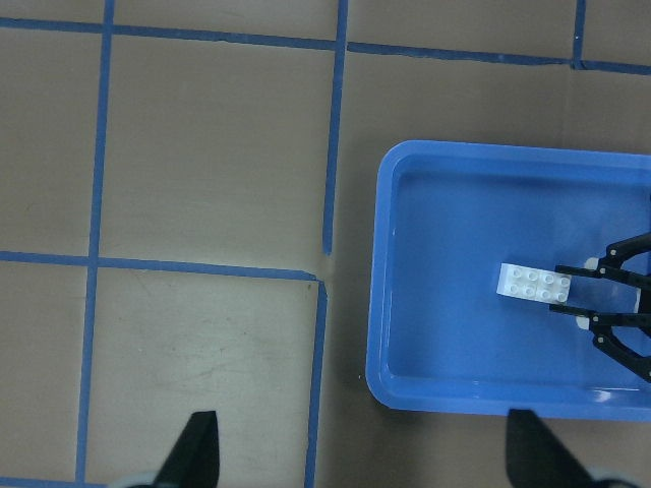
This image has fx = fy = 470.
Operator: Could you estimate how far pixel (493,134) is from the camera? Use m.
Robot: Approximately 0.494 m.
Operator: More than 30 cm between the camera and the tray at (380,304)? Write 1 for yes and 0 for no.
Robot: 1
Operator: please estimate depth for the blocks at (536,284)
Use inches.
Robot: Somewhere near 18.8 in.
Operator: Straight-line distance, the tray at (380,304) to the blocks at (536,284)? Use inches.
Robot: ~6.3 in
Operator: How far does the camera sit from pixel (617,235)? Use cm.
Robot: Roughly 49.6 cm from the viewpoint.
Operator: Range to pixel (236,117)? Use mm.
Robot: Pixel (236,117) sits about 492 mm away.
